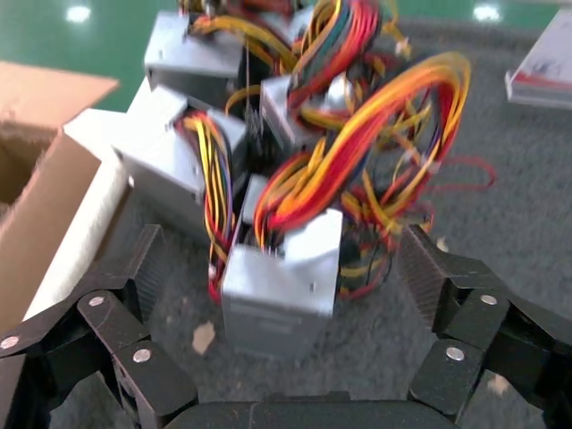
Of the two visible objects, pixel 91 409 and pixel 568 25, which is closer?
pixel 91 409

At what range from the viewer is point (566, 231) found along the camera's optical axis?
41.4 cm

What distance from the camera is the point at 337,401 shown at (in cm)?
6.9

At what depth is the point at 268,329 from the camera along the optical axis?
0.869 feet

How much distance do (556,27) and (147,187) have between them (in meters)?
0.479

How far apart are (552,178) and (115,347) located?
0.500 m

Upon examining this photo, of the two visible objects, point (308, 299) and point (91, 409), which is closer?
point (308, 299)

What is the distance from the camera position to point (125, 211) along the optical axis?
0.377 meters

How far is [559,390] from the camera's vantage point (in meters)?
0.095

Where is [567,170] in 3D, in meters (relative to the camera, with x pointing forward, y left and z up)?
(0.460, -0.313, 0.049)

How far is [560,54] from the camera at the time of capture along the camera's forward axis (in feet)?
1.591

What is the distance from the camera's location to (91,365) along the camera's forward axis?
99 millimetres

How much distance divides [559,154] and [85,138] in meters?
0.532

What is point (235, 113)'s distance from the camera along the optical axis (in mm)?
363

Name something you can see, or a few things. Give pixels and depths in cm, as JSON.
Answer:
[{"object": "power supply", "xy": [281, 281], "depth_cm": 22.9}]

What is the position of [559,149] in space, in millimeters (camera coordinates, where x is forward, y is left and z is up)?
(476, -315, 75)

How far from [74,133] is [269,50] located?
222mm

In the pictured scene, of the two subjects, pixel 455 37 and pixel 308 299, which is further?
pixel 455 37
